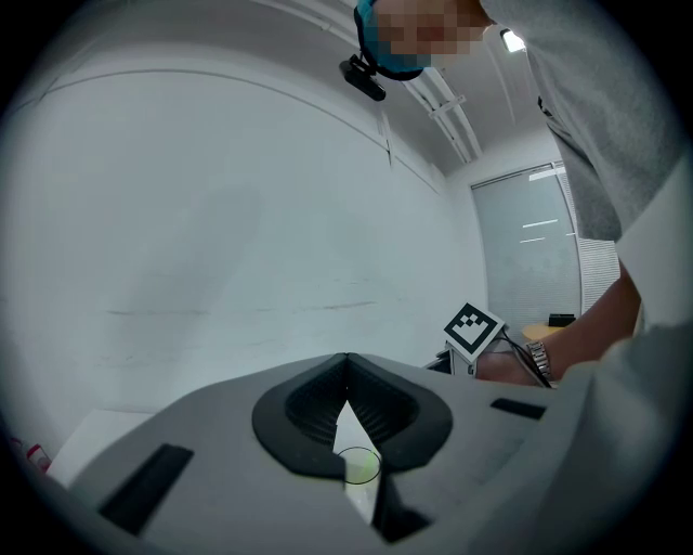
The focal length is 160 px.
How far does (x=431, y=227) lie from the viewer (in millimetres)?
1325

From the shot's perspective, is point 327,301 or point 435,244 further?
point 435,244

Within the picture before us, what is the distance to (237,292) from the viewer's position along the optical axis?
45.7cm

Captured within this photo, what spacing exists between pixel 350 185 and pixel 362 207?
0.129m

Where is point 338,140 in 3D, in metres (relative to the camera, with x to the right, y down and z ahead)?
(-0.045, -0.757, 0.761)

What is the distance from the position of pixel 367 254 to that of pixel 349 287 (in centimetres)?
20.8

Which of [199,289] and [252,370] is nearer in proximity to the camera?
[199,289]

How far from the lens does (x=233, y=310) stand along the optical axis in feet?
1.457

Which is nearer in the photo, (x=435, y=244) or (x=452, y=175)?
(x=435, y=244)

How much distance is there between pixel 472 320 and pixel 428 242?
123.2 cm

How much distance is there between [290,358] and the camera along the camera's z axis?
0.540m

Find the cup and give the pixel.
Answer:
(356, 465)

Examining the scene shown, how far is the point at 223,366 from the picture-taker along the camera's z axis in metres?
0.401

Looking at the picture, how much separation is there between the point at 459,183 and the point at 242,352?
2.701 metres

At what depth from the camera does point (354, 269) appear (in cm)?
75.6

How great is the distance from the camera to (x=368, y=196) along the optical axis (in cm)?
86.0

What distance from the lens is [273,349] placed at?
0.507 m

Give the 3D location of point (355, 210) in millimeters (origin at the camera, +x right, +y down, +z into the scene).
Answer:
(46, -327, 791)
